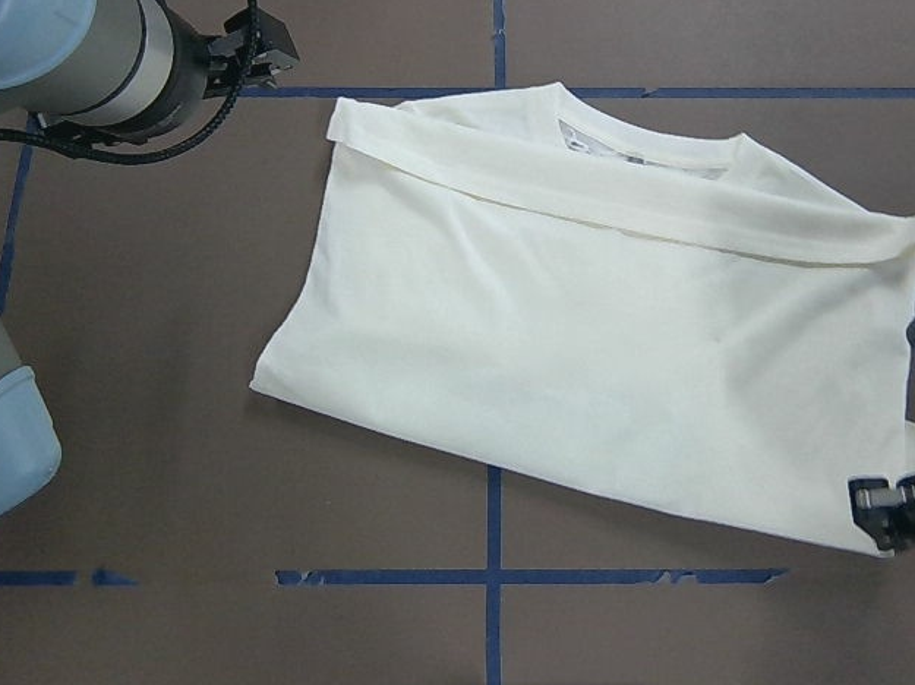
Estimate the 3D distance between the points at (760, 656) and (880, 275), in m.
0.306
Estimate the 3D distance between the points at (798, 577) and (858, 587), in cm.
4.4
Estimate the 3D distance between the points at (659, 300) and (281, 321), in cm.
30.0
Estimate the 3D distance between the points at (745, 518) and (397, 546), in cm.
25.8
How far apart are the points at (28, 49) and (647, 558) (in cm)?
57.0
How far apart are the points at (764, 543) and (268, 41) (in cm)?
50.9
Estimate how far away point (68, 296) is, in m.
0.827
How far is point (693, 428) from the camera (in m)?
0.777
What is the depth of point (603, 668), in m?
0.736
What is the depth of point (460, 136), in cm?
87.6
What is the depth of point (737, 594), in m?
0.757
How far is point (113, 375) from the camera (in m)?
0.804
